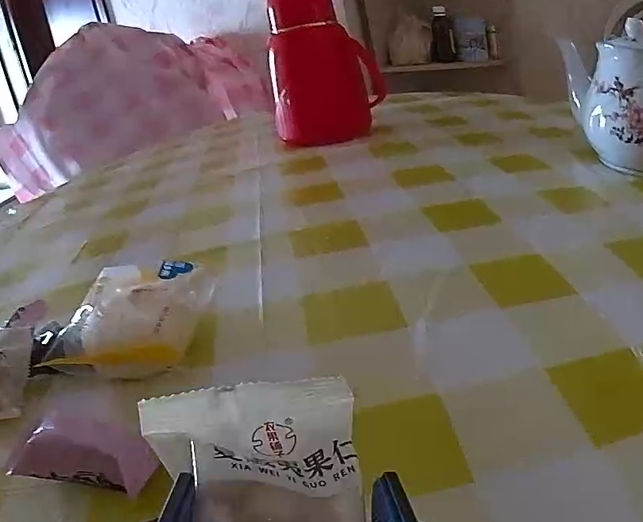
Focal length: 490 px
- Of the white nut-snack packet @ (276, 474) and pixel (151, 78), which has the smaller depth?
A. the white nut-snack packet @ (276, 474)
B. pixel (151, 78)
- A.
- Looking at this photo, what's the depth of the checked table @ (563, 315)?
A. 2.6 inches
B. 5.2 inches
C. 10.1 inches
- C.
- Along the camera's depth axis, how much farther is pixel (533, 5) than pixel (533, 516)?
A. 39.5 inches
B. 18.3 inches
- A.
